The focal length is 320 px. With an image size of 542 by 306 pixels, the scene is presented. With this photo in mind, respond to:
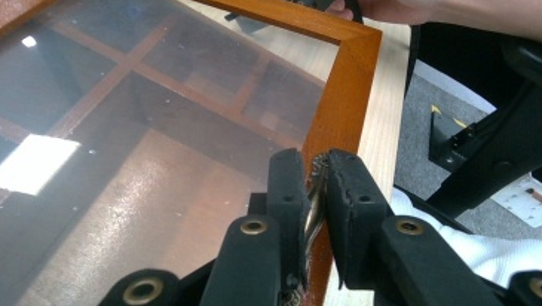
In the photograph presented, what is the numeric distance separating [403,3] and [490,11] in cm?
8.0

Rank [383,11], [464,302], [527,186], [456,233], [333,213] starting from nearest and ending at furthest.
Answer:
[464,302]
[333,213]
[383,11]
[456,233]
[527,186]

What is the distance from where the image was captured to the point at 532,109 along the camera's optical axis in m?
0.345

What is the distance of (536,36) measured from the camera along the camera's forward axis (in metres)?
0.296

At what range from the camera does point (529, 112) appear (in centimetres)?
34.9

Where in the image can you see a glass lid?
(116,127)

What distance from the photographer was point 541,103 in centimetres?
33.6

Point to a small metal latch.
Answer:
[312,201]

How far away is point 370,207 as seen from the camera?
2.95 inches

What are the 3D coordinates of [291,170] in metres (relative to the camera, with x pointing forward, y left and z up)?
(0.095, -0.006, -0.005)

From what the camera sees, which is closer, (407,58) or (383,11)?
(383,11)

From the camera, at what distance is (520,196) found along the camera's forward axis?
127.7 cm

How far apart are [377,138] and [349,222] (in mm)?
244

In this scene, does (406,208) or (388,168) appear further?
(406,208)

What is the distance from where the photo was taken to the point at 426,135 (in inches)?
57.02

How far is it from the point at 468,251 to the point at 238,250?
37.9 cm

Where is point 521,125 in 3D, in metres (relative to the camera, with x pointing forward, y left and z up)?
(0.364, -0.294, 0.032)

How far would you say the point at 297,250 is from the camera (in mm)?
81

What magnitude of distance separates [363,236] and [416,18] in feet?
1.067
